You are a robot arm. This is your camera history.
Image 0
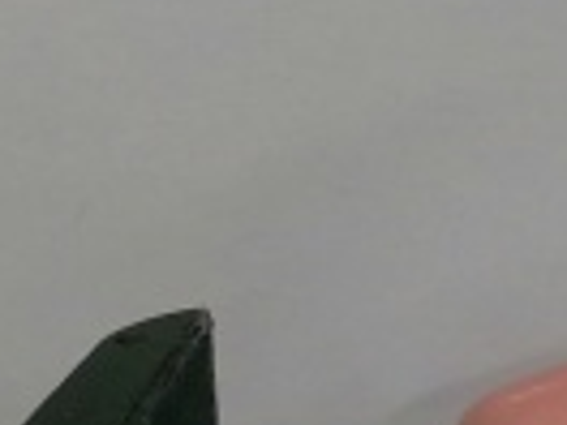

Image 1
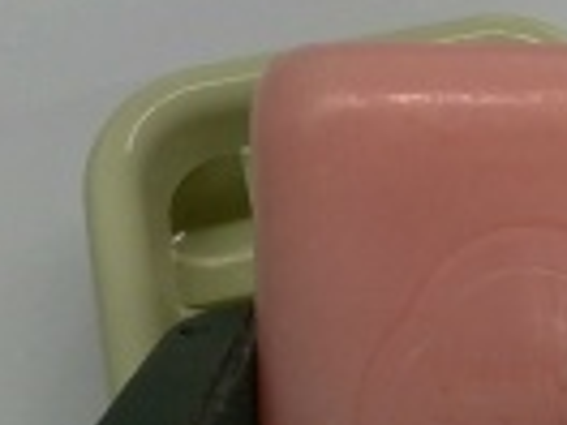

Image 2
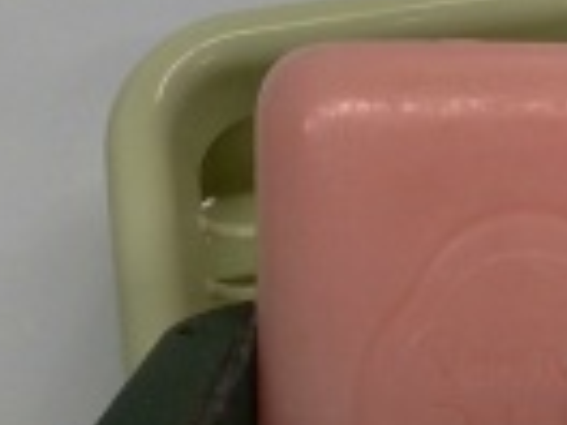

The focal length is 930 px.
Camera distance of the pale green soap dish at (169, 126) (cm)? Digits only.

13.1

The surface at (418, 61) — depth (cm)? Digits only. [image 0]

27.5

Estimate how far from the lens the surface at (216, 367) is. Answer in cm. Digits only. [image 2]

8.4

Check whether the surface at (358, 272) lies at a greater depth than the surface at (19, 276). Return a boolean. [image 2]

False

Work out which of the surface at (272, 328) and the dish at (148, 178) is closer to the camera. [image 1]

surface at (272, 328)

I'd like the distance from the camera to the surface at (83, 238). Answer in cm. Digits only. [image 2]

15.8

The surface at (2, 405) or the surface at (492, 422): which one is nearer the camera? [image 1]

surface at (492, 422)

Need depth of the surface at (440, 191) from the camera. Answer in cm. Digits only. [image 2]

8.0

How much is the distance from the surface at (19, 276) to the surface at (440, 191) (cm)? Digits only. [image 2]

9.5

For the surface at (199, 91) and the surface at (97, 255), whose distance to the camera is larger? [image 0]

surface at (199, 91)

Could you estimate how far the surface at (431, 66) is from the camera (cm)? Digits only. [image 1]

8.4

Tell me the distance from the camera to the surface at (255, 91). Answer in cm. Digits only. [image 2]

13.8

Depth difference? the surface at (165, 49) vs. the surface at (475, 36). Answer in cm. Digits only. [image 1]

4.3

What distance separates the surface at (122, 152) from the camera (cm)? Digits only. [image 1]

14.7

